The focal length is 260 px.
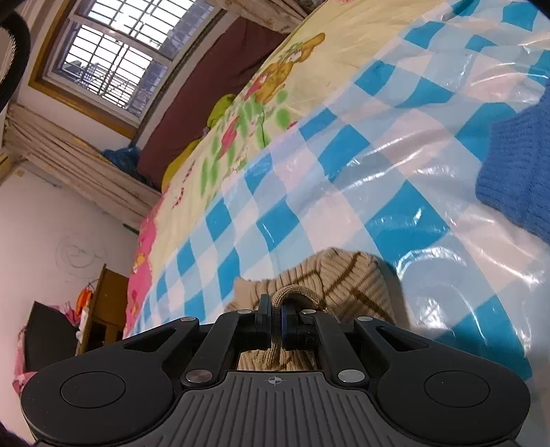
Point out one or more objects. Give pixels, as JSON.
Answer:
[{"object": "blue knit", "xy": [519, 184]}]

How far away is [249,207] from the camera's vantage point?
362mm

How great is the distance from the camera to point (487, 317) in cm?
10.3

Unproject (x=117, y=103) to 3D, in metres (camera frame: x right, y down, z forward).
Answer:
(-1.499, -1.169, 1.962)

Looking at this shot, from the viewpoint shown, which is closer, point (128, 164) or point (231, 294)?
point (231, 294)

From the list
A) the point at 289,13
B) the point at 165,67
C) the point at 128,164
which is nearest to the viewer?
the point at 289,13

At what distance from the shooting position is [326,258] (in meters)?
0.208

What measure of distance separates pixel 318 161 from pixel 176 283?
1.146ft

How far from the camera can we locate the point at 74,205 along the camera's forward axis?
1.919 metres

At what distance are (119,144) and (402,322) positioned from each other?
253.7cm

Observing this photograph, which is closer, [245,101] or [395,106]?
[395,106]

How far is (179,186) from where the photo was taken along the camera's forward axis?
93.0 cm

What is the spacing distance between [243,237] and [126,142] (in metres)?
2.258

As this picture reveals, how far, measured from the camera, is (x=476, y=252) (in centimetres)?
12.4

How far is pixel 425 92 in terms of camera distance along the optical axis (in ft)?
0.690

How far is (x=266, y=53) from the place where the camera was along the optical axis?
155.4 centimetres

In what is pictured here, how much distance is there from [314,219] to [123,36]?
8.630ft

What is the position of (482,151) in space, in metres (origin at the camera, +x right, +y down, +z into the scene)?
(0.147, -0.053, 0.135)
